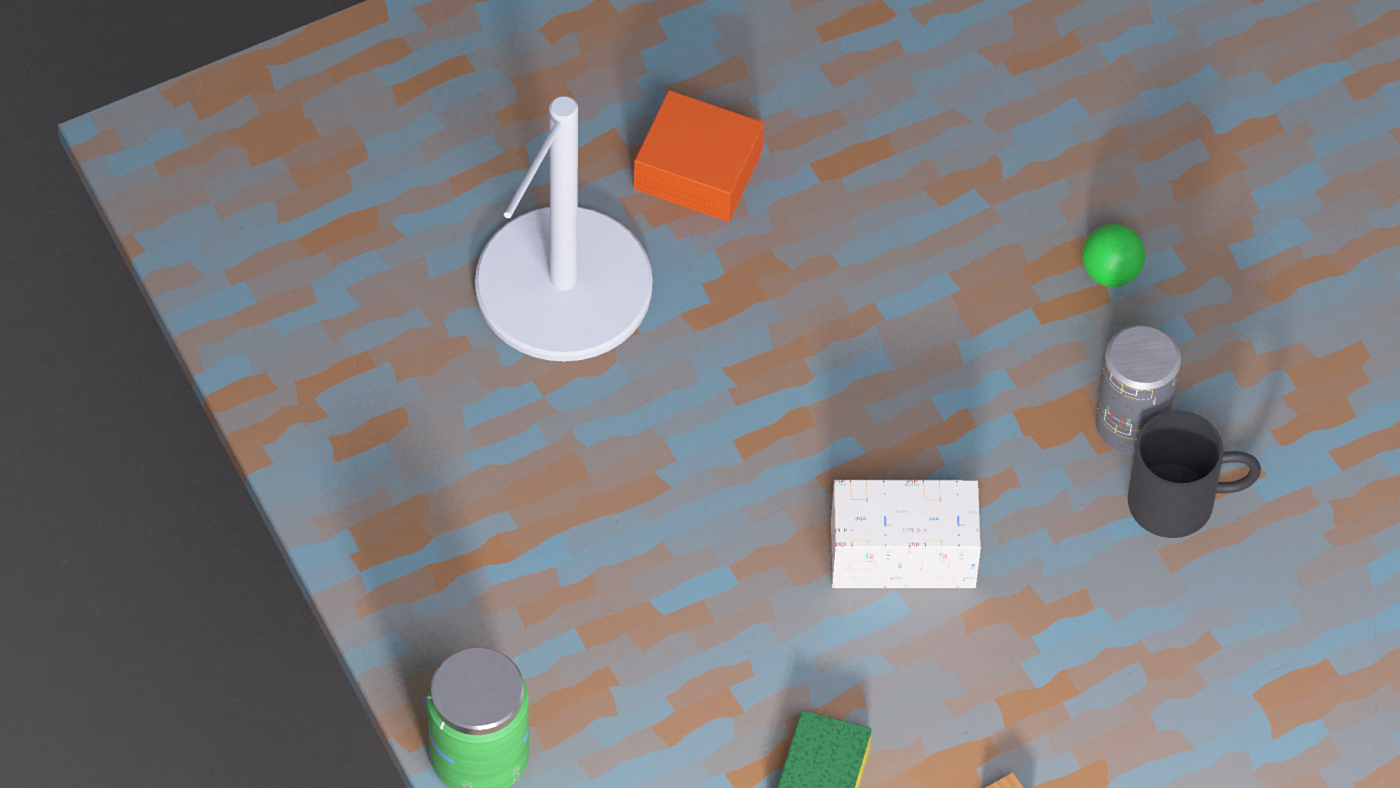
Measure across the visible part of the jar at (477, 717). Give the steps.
True size ~ 8.4 cm
Opposite edges: (428, 717), (528, 717)
Apparent size = 528 - 428 = 100 px
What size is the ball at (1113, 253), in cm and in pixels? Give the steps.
True size ~ 5.6 cm
Opposite edges: (1113, 224), (1113, 286)
Apparent size = 286 - 224 = 62 px
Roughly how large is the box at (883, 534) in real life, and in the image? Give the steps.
True size ~ 12.8 cm
Opposite edges: (831, 534), (979, 534)
Apparent size = 979 - 831 = 148 px
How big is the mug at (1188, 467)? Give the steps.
True size ~ 10.9 cm
Opposite edges: (1142, 527), (1217, 431)
Apparent size = sqrt((1217 - 1142)**2 + (527 - 431)**2) = 122 px
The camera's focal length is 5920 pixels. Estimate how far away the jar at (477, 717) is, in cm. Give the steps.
Depth = focal length * true size / apparent size = 5920 * 8.4 / 100 = 497.3 cm
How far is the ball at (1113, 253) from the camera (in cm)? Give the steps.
Depth = focal length * true size / apparent size = 5920 * 5.6 / 62 = 534.7 cm
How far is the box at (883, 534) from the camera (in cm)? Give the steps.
Depth = focal length * true size / apparent size = 5920 * 12.8 / 148 = 512.0 cm
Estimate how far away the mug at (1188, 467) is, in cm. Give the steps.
Depth = focal length * true size / apparent size = 5920 * 10.9 / 122 = 528.9 cm
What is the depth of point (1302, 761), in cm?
510.7
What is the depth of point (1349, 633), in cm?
517.2
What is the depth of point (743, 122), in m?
5.373
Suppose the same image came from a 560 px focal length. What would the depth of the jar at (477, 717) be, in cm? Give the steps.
Depth = focal length * true size / apparent size = 560 * 8.4 / 100 = 47.0 cm
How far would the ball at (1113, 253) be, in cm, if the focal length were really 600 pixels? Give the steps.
Depth = focal length * true size / apparent size = 600 * 5.6 / 62 = 54.2 cm
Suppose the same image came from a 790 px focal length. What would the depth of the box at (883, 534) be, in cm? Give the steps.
Depth = focal length * true size / apparent size = 790 * 12.8 / 148 = 68.3 cm
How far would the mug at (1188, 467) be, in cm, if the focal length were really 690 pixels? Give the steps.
Depth = focal length * true size / apparent size = 690 * 10.9 / 122 = 61.6 cm
